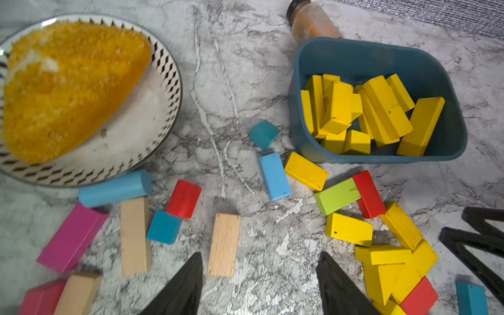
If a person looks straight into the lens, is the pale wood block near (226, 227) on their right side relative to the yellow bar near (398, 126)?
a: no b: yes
b

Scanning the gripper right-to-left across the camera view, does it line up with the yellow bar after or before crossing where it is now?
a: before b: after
a

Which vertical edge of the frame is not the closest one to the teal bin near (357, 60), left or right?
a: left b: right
a

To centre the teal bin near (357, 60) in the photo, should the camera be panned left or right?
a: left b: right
b

